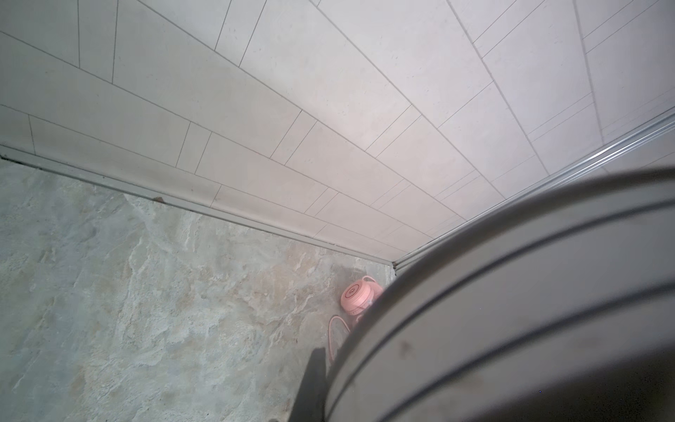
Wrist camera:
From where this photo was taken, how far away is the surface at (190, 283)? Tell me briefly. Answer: 48.4 centimeters.
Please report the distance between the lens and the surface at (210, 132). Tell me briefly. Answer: 45.9 centimeters.
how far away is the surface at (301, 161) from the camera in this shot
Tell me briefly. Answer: 54.7 centimeters or so.
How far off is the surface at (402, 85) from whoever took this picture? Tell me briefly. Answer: It's 43.4 centimeters away.
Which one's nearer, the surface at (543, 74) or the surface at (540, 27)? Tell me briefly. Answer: The surface at (540, 27), by the look of it.
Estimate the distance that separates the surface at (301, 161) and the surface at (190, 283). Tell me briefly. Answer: Roughly 33.8 centimeters.
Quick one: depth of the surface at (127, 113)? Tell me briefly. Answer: Maybe 40.9 centimeters.
